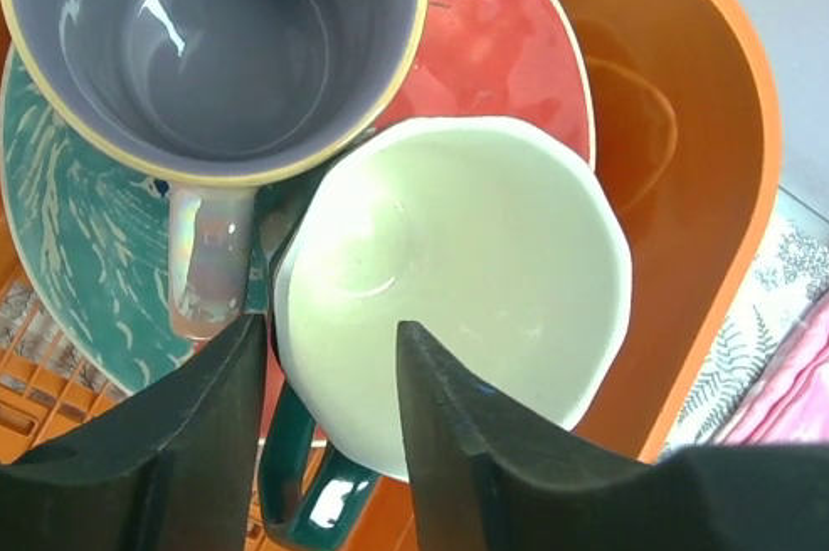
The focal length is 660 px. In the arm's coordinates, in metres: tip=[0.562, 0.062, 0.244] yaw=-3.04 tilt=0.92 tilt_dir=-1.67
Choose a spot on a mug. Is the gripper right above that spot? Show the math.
Mug: at (216, 5)
Where the gripper would land: (323, 331)
Error right in the image ≈ -0.020 m
Error up in the image ≈ 0.109 m
Image right, in the arm's axes = (cos(yaw), sin(yaw)) = (cos(-3.04), sin(-3.04)) = (-0.995, -0.101)
Image up, in the arm's axes = (-sin(yaw), cos(yaw)) = (0.101, -0.995)
Move = error right * image right + error up * image up = -0.020 * (-0.995, -0.101) + 0.109 * (0.101, -0.995) = (0.031, -0.106) m
New position = tip + move = (0.562, 0.062) + (0.031, -0.106) = (0.593, -0.044) m
Length of the move = sqrt(0.031^2 + (-0.106)^2) = 0.110 m
Lined up (within 0.02 m)? 0.110 >= 0.02, so no
